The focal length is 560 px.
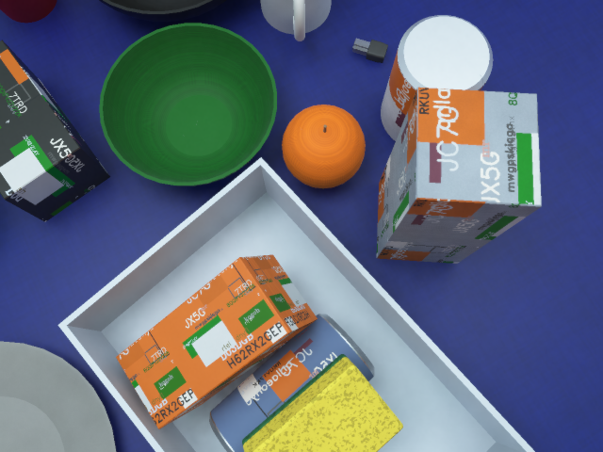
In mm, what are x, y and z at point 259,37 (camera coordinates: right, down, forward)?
(-42, -189, 558)

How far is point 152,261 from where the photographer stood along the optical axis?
0.440m

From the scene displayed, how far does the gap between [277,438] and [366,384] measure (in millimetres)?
70

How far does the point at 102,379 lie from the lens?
40.6 centimetres

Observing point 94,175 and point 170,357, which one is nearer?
point 170,357

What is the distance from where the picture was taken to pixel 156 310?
0.489 metres

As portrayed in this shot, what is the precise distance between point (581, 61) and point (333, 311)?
34.9 centimetres

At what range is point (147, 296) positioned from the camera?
493 mm

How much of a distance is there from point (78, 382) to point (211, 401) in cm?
11.1

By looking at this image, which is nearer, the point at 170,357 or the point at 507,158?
the point at 507,158

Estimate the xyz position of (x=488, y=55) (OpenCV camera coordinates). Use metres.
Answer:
(0.144, -0.132, 0.429)

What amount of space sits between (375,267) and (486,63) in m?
0.194

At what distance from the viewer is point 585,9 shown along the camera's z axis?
0.563 m

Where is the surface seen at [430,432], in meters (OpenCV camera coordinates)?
(0.107, 0.172, 0.463)

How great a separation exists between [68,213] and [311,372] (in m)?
0.273

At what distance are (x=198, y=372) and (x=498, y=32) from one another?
434 millimetres

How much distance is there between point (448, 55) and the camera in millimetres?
429

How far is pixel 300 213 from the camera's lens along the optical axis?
1.489ft

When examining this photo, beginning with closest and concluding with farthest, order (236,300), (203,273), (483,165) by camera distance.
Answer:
1. (483,165)
2. (236,300)
3. (203,273)

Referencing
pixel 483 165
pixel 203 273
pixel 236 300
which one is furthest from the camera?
pixel 203 273

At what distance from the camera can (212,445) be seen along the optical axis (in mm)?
462

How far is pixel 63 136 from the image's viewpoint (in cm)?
45.5
